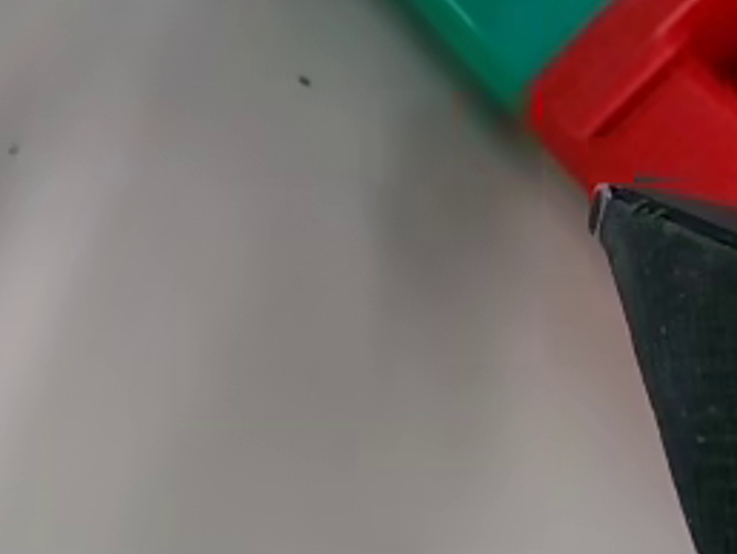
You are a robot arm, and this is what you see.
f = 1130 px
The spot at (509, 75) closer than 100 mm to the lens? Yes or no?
no

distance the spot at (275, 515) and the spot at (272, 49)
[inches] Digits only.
4.4

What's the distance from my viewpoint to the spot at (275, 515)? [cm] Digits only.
18.9

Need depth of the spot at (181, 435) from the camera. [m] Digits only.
0.196

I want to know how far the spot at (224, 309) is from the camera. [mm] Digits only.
213

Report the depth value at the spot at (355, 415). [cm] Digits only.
20.3

